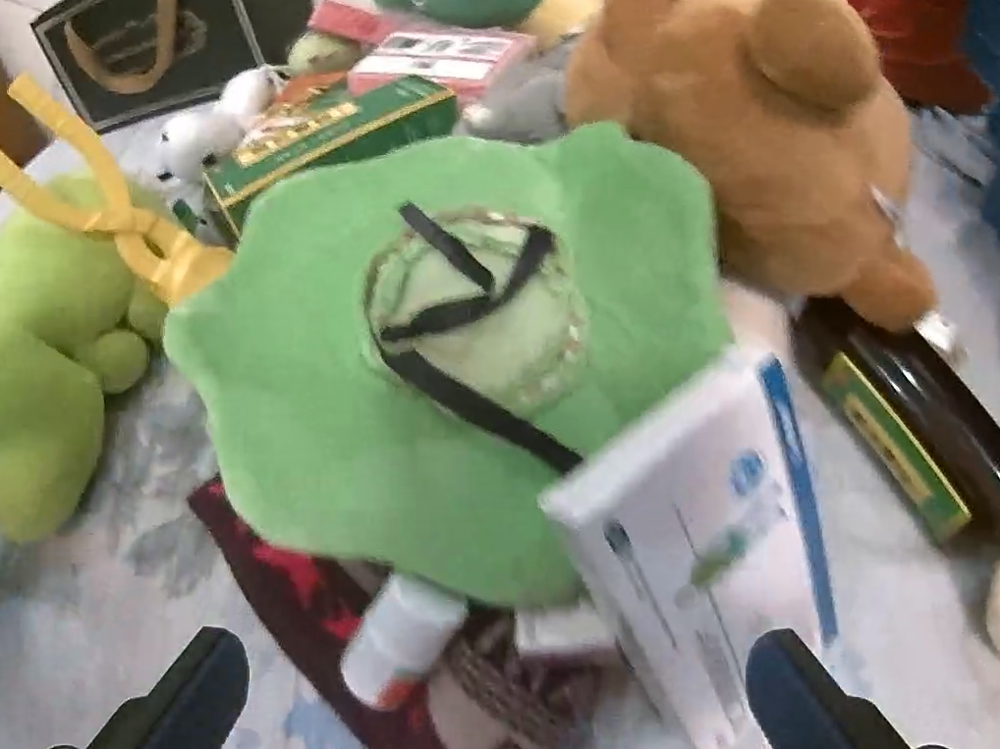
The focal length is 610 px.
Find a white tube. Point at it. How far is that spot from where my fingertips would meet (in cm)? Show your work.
Where the fingertips would meet: at (503, 622), depth ≈ 12.9 cm
White tube: at (403, 640), depth ≈ 16.2 cm
Ahead = object depth - fingertip depth = 16.2 - 12.9 = 3.3 cm
Right of the fingertips ≈ -2.8 cm
Down from the fingertips ≈ 1.5 cm
Straight-line distance = √(ahead² + right² + down²) = √(3.3² + (-2.8)² + 1.5²) = 4.6 cm
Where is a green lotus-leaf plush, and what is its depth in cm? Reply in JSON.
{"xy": [451, 355], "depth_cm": 18.6}
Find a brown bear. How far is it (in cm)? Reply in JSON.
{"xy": [764, 111], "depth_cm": 13.9}
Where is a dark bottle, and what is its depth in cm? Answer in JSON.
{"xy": [914, 414], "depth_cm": 18.3}
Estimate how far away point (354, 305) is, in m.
0.188
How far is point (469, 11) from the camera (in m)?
0.348
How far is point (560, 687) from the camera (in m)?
0.165
